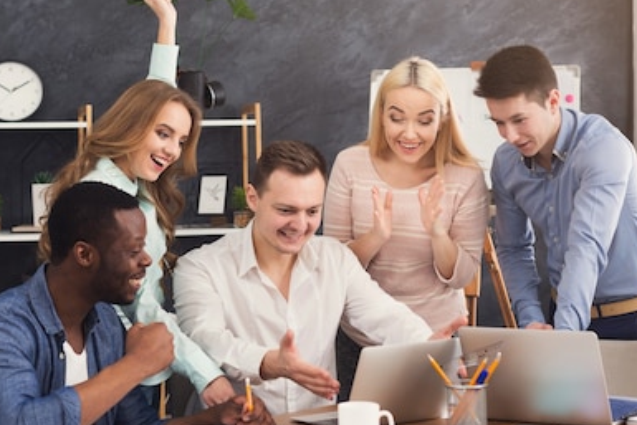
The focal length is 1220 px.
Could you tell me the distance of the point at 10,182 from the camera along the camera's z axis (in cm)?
460

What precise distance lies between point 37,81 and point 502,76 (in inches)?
82.9

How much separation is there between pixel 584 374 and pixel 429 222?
2.90ft

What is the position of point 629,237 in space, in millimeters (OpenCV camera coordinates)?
(858, 68, 3385)

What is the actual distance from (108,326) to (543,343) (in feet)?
2.94

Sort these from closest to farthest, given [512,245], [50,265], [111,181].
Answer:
[50,265]
[111,181]
[512,245]

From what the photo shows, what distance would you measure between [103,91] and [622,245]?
218cm

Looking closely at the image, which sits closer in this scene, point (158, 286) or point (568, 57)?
point (158, 286)

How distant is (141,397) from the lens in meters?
2.61

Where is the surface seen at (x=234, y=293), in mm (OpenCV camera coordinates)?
(-209, 200, 3020)

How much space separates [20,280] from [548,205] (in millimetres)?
2205

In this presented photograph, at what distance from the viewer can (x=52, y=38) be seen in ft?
15.1

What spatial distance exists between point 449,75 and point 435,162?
1567 millimetres

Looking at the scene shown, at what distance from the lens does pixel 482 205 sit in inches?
133

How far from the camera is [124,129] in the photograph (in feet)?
10.0

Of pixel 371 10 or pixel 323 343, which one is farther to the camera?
pixel 371 10

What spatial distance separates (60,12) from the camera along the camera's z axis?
462cm

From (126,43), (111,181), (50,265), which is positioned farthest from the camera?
(126,43)

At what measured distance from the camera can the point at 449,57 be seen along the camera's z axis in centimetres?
500

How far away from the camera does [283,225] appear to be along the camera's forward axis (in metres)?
2.96

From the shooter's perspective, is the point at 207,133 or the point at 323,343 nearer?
the point at 323,343

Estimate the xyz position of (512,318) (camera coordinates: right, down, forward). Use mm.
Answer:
(743, 406, 4709)

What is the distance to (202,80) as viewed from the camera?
443cm
